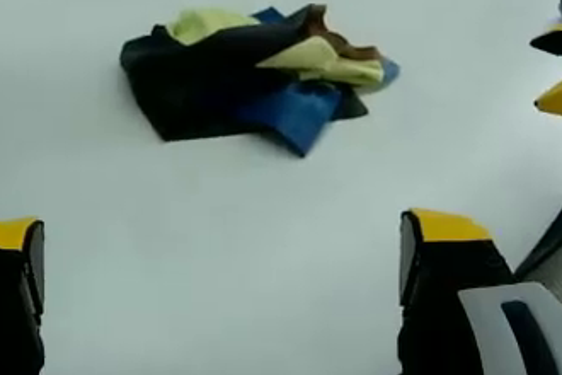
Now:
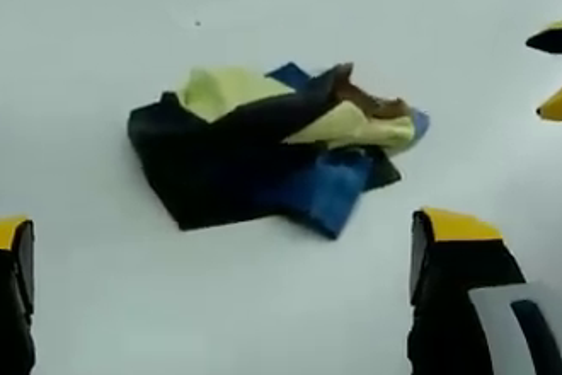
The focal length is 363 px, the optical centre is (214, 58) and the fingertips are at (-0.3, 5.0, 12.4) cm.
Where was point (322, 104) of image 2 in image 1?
[294, 36]
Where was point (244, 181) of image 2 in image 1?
[221, 99]
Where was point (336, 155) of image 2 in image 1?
[307, 86]
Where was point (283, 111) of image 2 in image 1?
[258, 39]
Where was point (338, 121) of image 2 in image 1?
[308, 53]
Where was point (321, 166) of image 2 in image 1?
[292, 93]
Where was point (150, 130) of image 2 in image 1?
[138, 54]
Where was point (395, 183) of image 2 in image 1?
[362, 117]
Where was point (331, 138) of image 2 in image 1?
[301, 68]
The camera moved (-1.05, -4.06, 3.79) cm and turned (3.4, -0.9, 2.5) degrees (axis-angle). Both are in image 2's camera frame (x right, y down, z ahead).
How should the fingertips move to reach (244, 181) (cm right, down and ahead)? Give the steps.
Match in image 1: (221, 99)
Lens distortion: too large to triangulate
Depth by eye ≈ 26.6 cm
Right of the camera ≈ 2.3 cm
Down from the camera ≈ 9.4 cm
From the fingertips = (right, down, depth) - fingertips = (2.3, 9.4, 26.6) - (-0.3, 5.0, 12.4) = (2.6, 4.4, 14.2) cm
Is that point where the fingertips would close? no
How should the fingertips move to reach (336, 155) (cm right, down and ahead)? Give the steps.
Match in image 1: (307, 86)
Lens distortion: too large to triangulate
Depth by eye ≈ 28.7 cm
Right of the camera ≈ 10.3 cm
Down from the camera ≈ 8.3 cm
From the fingertips = (right, down, depth) - fingertips = (10.3, 8.3, 28.7) - (-0.3, 5.0, 12.4) = (10.6, 3.3, 16.3) cm
Is that point where the fingertips would close? no
